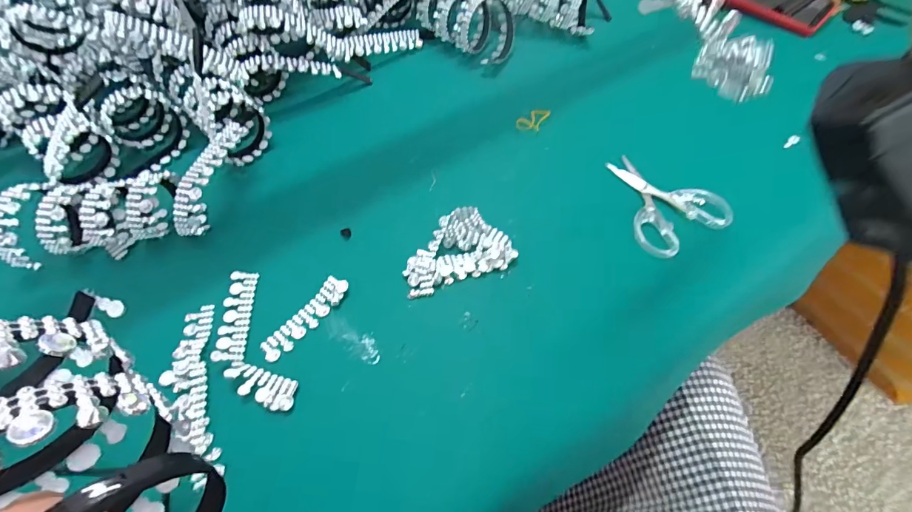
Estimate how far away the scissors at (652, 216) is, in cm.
38.8
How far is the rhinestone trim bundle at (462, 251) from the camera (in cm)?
35.3
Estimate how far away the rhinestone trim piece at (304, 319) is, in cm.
32.5
